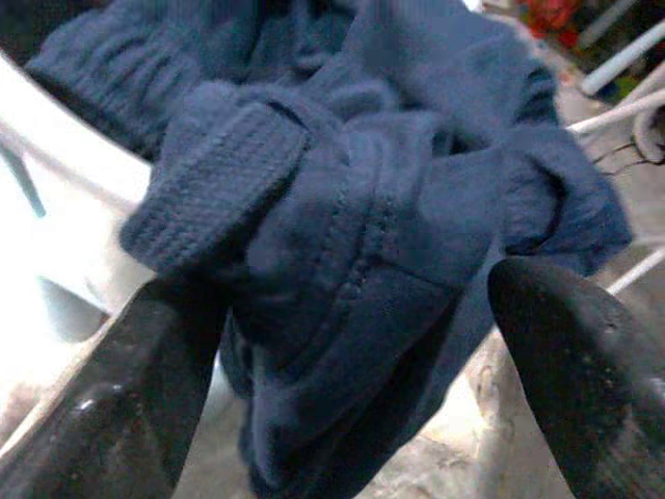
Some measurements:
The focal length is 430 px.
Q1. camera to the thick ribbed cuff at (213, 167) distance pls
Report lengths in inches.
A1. The distance from the camera to the thick ribbed cuff at (213, 167) is 2.8 in.

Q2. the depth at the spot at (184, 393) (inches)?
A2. The spot at (184, 393) has a depth from the camera of 2.9 in.

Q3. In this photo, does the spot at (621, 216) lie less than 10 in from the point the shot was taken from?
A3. yes

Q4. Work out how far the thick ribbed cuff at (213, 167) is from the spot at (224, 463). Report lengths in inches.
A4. The distance of the thick ribbed cuff at (213, 167) from the spot at (224, 463) is about 26.7 in.

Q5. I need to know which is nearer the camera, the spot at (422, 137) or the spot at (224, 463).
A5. Of the spot at (422, 137) and the spot at (224, 463), the camera is closer to the spot at (422, 137).

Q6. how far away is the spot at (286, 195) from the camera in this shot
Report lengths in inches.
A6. From where the picture was taken, the spot at (286, 195) is about 2.9 in away.

